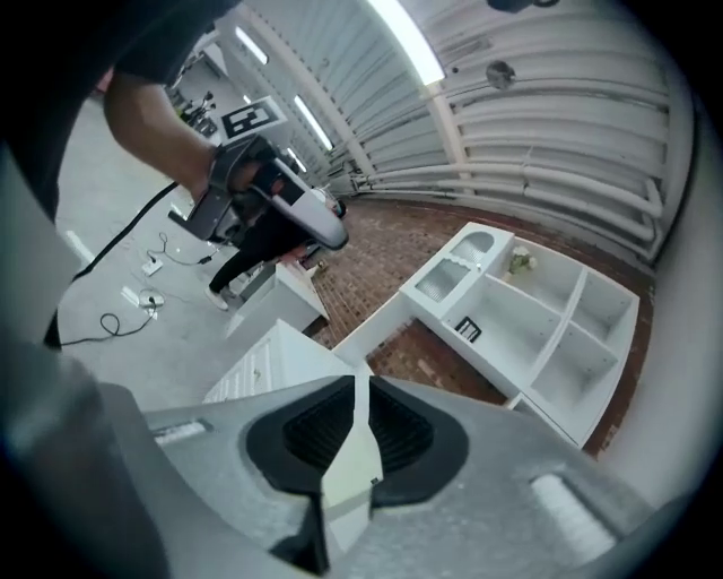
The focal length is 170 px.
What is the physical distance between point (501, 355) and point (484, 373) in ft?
0.445

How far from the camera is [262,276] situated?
6.086 ft

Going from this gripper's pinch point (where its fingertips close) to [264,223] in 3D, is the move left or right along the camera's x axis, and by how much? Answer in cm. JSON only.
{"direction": "left", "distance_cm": 10.5}

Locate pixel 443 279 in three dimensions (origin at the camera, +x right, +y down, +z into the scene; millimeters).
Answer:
(427, -45, 846)

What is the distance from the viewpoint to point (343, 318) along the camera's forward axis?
1.547 m

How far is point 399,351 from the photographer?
1.067 metres

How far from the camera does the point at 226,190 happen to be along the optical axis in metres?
0.124

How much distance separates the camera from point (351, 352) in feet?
3.295

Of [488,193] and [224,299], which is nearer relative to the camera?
[488,193]

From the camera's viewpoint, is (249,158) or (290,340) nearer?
(249,158)

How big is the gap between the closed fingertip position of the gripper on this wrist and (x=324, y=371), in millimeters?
693

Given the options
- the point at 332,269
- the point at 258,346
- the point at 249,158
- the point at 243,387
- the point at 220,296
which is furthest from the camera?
the point at 332,269

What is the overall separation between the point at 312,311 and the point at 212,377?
0.917 m

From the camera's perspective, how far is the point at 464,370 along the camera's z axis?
2.579 feet

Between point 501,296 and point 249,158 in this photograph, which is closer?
point 249,158

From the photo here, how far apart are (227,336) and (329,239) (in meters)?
1.541

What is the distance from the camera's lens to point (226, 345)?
3.822 ft

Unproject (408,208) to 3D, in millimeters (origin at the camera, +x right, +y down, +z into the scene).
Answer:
(660, -1136, 2258)

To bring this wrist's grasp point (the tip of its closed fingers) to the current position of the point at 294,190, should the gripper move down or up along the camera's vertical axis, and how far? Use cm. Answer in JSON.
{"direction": "up", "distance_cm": 14.4}

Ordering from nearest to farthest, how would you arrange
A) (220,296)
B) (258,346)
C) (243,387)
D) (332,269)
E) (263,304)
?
(243,387)
(258,346)
(263,304)
(220,296)
(332,269)

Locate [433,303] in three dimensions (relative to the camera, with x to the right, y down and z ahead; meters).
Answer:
(0.340, 0.073, 0.780)

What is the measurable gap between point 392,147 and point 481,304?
274.0cm

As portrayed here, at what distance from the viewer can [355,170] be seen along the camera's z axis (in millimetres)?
3416

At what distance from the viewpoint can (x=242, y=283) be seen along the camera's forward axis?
7.163ft

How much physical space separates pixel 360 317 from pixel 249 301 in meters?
1.026

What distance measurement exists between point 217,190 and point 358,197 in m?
4.233

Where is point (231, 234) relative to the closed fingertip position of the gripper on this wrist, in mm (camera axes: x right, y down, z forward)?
(-139, -113, 52)
